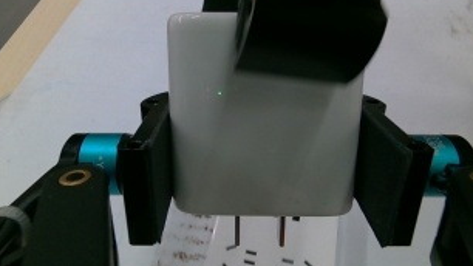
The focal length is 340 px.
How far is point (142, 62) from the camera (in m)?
0.389
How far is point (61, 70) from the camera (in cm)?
40.0
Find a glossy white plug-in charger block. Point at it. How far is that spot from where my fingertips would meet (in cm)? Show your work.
Where the fingertips would meet: at (257, 136), depth ≈ 11.4 cm
Glossy white plug-in charger block: at (266, 126), depth ≈ 8.4 cm
Forward = object depth - fingertip depth = 8.4 - 11.4 = -3.0 cm
Right of the fingertips ≈ 0.0 cm
Down from the fingertips ≈ -0.5 cm
Straight-line distance = √(forward² + right² + down²) = √((-3.0)² + 0.0² + (-0.5)²) = 3.0 cm
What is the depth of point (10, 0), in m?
1.677
